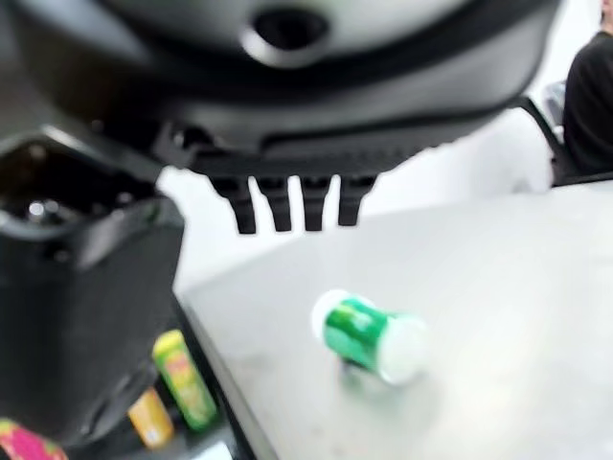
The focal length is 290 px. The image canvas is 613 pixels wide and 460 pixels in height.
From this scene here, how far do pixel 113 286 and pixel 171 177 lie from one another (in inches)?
29.70

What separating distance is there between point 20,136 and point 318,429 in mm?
213

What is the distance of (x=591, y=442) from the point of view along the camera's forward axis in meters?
0.126

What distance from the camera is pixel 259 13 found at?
1.52 inches

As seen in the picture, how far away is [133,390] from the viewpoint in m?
0.084

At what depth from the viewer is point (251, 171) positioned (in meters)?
0.069

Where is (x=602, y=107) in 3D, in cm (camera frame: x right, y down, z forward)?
(85.2, -37.8, 80.2)

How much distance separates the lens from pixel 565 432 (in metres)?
0.135

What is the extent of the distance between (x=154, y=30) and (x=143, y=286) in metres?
0.053

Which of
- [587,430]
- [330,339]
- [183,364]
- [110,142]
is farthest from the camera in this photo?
[183,364]

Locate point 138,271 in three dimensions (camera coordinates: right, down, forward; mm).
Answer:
(-38, 7, 66)

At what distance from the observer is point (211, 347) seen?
382 millimetres

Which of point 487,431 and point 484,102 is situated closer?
point 484,102

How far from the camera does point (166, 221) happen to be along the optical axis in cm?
7.0

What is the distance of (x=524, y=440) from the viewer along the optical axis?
0.458 feet

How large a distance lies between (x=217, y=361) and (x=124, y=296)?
1.010ft

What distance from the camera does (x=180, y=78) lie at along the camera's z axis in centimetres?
4.2

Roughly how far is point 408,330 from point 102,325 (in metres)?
0.189

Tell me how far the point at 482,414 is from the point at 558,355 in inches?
2.53

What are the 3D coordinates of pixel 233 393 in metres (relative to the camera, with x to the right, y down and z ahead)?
(-0.066, 0.142, 0.268)

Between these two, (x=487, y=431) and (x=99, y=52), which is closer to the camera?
(x=99, y=52)

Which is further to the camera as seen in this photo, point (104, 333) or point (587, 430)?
point (587, 430)

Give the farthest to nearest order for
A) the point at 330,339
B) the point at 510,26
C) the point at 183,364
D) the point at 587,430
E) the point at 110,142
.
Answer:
the point at 183,364 → the point at 330,339 → the point at 587,430 → the point at 110,142 → the point at 510,26
